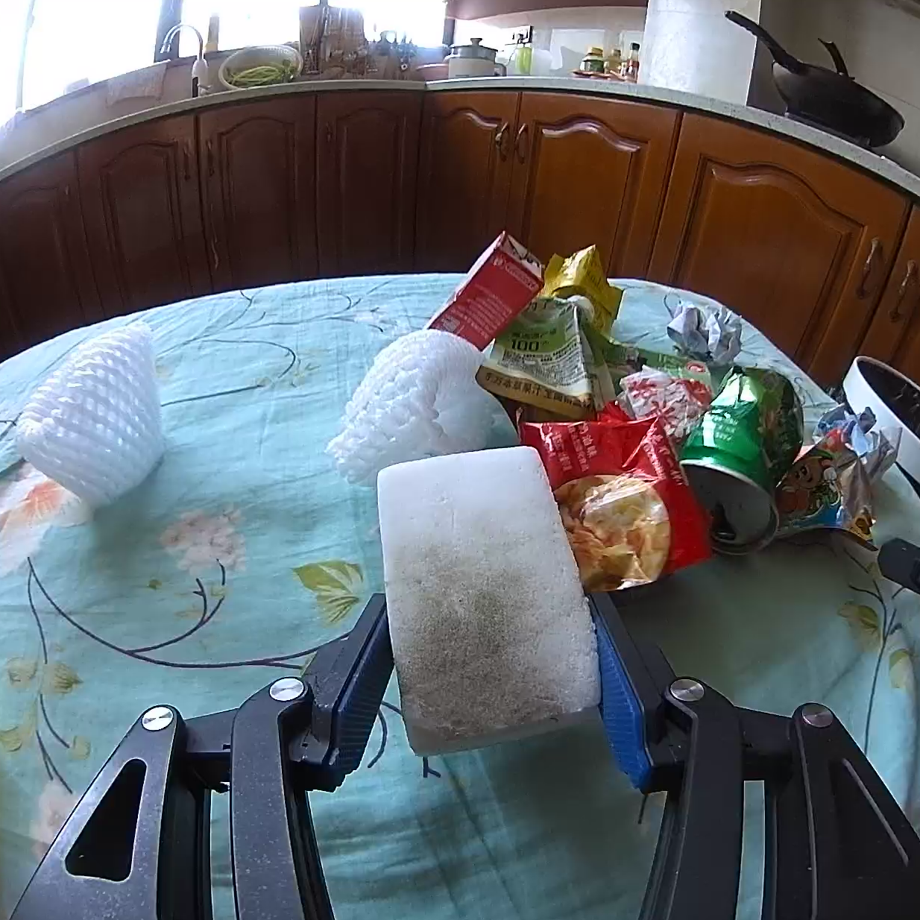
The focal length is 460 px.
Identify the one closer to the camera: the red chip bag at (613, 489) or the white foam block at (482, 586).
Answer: The white foam block
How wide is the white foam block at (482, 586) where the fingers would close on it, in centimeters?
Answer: Roughly 4.3 cm
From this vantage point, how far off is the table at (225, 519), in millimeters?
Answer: Roughly 174 mm
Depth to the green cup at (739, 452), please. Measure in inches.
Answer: Roughly 6.1 in
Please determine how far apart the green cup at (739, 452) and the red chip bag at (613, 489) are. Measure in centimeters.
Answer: Roughly 5.5 cm
